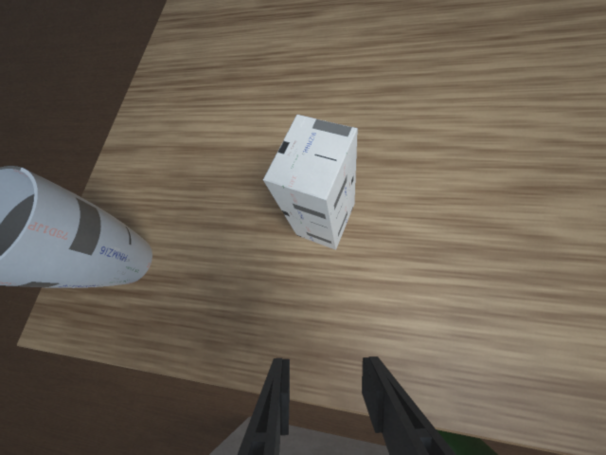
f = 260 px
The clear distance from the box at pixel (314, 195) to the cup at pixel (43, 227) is 155 millimeters.
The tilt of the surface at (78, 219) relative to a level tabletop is 87 deg.
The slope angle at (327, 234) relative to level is 90 deg.
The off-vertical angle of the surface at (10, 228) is 4 deg.
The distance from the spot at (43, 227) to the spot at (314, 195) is 188 millimeters.
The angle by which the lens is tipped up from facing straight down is 22 deg.
